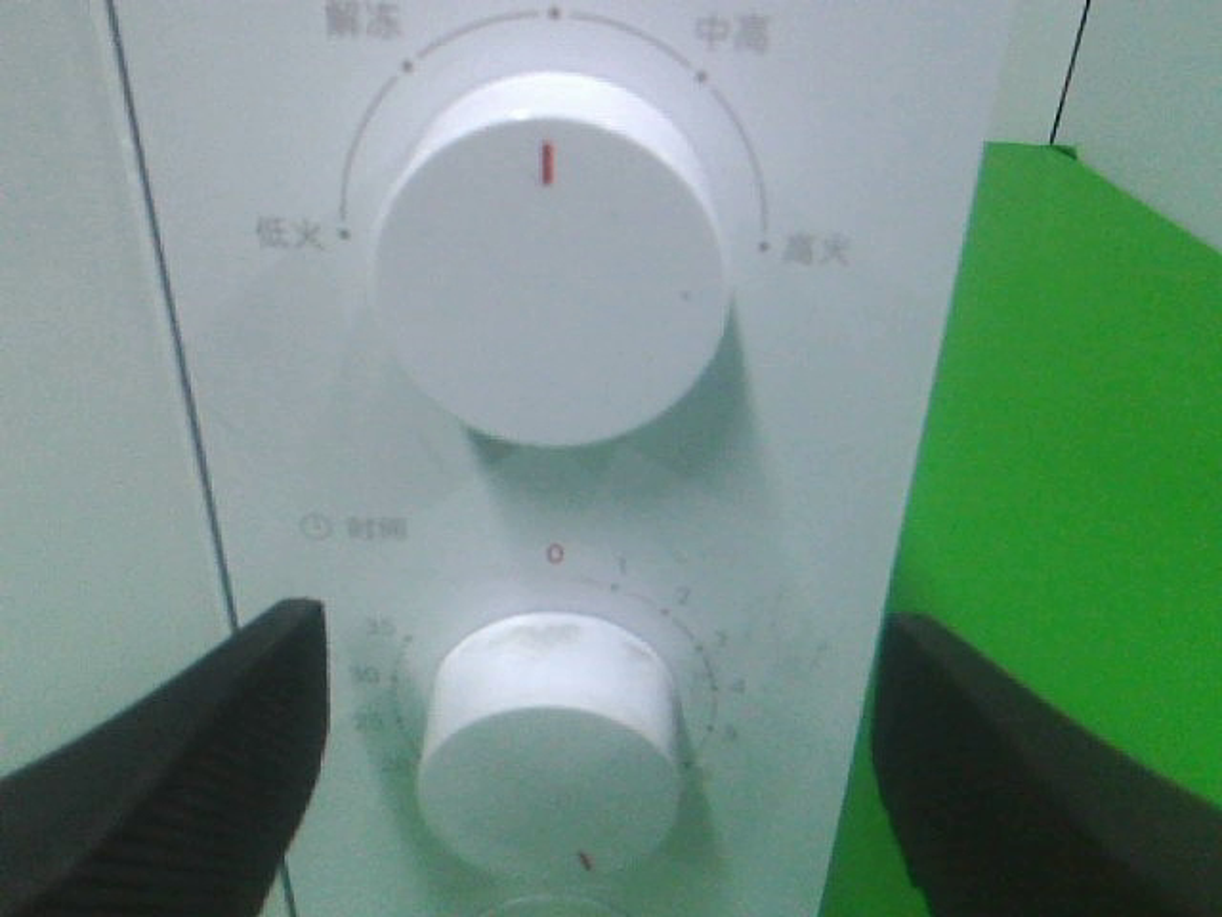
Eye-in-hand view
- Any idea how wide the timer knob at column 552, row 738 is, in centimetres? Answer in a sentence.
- The timer knob at column 552, row 738 is roughly 3.3 centimetres across.
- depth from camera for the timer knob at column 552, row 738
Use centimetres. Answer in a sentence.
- Measured from the camera, the timer knob at column 552, row 738 is 12.4 centimetres away.
